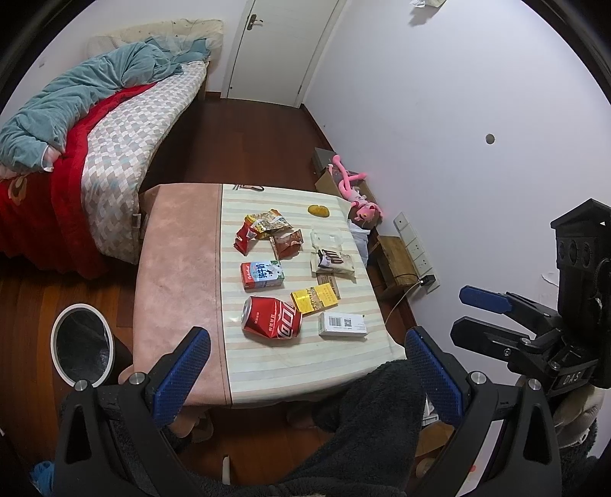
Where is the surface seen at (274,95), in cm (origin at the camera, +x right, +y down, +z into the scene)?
(-37.2, -179.9, 211.1)

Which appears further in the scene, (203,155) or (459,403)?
(203,155)

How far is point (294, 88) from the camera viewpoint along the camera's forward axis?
81.96 inches

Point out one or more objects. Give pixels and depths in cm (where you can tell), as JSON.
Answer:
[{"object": "yellow box", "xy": [316, 299], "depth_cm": 52.6}, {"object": "crushed red cola can", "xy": [272, 317], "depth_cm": 43.3}, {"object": "white box", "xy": [342, 324], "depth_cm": 50.6}, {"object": "white-rimmed bin", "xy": [82, 344]}, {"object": "pink plush toy", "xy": [357, 190], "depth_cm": 132.1}, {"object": "biscuit pack", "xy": [334, 262], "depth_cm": 57.9}]

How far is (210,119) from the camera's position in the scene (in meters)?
1.630

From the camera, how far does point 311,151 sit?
1.784 meters

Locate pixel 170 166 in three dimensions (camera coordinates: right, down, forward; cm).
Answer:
(-84.5, -56.9, 118.6)

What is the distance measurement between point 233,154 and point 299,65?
1426 mm

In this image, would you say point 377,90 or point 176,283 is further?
point 377,90

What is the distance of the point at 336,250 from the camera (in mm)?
641

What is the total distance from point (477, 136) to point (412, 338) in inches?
41.95

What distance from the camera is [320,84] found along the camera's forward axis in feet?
6.101

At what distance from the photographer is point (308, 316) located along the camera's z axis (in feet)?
1.674

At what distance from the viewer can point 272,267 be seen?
509 mm

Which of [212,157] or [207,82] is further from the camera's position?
[207,82]

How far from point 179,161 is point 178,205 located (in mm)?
971

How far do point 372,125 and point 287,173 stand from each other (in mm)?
657

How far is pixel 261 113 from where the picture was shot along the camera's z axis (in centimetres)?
195.4
